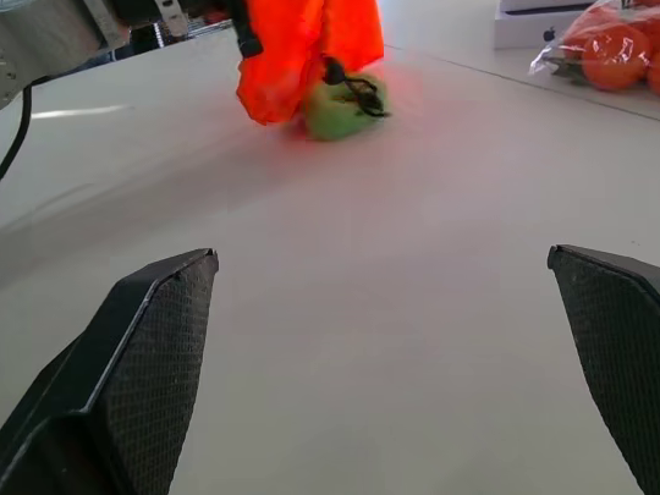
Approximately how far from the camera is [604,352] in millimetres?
80

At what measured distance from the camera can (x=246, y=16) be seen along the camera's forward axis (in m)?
0.275

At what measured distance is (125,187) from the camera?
1.098 ft

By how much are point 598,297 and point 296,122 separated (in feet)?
1.018

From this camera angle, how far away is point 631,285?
7.3 centimetres

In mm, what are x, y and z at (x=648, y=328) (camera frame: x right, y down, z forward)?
(46, 12, 69)

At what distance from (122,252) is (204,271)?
199 mm

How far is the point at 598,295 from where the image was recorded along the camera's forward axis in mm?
82

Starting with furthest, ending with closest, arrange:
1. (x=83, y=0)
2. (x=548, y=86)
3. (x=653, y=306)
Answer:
(x=548, y=86) > (x=83, y=0) > (x=653, y=306)

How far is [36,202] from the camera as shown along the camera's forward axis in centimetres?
34.0

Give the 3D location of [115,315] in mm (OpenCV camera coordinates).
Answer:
(-30, 10, 69)

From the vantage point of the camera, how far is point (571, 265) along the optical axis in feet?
0.303

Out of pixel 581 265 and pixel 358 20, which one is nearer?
pixel 581 265

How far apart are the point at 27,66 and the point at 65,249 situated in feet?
0.335

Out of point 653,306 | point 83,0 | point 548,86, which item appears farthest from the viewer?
point 548,86

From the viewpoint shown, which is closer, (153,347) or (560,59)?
(153,347)

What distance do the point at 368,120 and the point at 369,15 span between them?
0.259 ft

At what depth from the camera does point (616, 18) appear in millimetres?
315

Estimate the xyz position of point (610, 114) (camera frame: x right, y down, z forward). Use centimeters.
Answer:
(17.5, -8.3, 29.3)

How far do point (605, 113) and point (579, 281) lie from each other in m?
0.259

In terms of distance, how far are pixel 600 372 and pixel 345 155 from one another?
0.805ft

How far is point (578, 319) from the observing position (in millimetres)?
89
